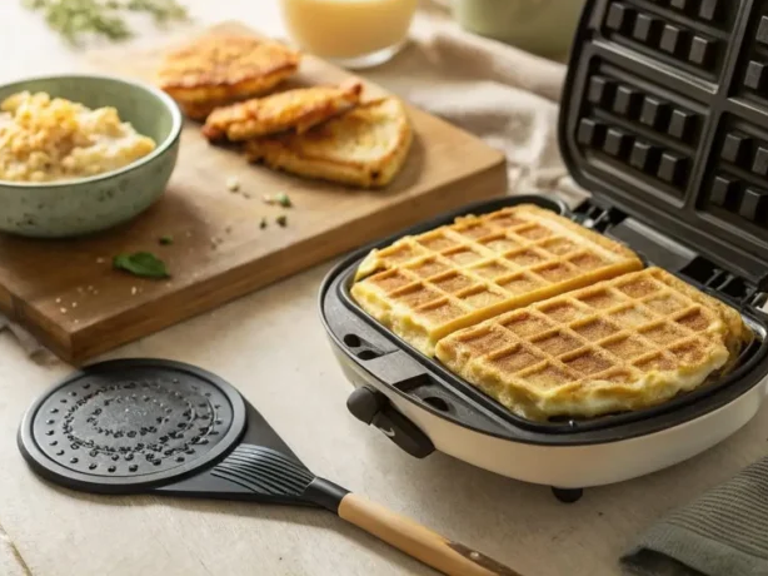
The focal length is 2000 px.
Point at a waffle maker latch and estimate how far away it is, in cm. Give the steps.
Position in the image: (388, 421)
Opposite edges: (352, 392), (429, 453)
Apparent span = sqrt((429 - 352)^2 + (453 - 392)^2) = 98 px
Real span ≈ 3.9 cm
Distance from the camera = focal length * real span / apparent span = 2000 * 3.9 / 98 = 79.6 cm
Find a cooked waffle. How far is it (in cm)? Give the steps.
Position in the image: (599, 348)
Opposite edges: (445, 366), (746, 327)
Apparent span = sqrt((746 - 445)^2 + (366 - 327)^2) = 304 px
Real span ≈ 12.3 cm
Distance from the camera = focal length * real span / apparent span = 2000 * 12.3 / 304 = 80.9 cm
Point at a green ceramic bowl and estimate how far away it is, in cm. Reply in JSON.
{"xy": [78, 194], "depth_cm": 90.2}
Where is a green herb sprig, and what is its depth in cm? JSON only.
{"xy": [89, 1], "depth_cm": 116.2}
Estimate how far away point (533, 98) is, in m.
1.077
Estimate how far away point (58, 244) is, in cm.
93.2
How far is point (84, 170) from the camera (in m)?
0.920
